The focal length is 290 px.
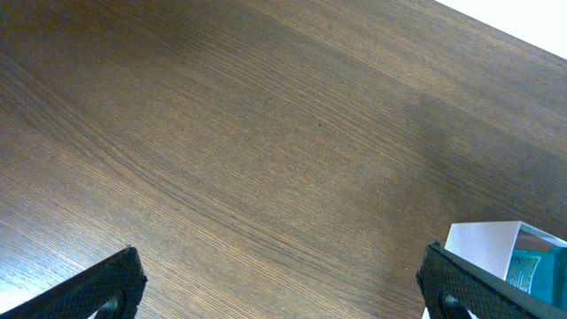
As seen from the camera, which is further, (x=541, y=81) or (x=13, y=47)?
(x=541, y=81)

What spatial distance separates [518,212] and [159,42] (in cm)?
49.4

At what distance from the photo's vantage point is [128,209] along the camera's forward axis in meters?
0.32

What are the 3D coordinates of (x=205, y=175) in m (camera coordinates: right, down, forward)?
(-0.092, 0.017, 0.331)

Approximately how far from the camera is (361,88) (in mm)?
371

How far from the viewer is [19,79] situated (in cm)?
34.7

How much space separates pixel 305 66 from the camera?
37.4 centimetres

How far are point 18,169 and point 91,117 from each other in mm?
95

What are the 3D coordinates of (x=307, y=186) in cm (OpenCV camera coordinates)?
(2.7, 3.0, 33.5)

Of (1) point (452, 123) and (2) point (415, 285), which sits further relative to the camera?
(1) point (452, 123)

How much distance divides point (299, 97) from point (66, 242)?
30.8 cm

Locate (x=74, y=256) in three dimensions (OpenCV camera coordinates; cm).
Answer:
(-22.3, 10.2, 30.2)

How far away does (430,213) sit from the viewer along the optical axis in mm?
335

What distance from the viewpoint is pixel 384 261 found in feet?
1.04

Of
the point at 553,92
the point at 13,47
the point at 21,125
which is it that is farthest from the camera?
the point at 553,92

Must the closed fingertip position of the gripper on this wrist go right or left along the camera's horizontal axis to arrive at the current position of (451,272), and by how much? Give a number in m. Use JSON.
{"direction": "right", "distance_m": 0.047}

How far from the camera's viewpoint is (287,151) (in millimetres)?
344

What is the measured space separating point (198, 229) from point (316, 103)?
205 mm

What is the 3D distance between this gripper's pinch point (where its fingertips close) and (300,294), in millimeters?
238

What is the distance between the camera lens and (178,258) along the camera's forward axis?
1.010 feet

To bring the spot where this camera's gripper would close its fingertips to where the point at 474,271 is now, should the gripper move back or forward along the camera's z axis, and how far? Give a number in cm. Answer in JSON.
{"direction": "back", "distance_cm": 2.3}

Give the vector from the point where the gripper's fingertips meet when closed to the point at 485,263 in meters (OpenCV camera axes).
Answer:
(0.177, 0.057, 0.155)

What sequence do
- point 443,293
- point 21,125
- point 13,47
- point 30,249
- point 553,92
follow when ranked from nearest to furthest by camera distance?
point 443,293 → point 30,249 → point 21,125 → point 13,47 → point 553,92

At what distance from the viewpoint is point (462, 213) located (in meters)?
0.34

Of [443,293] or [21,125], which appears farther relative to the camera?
[21,125]

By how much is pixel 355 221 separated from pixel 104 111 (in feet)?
1.07

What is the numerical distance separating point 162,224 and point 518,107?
18.49 inches
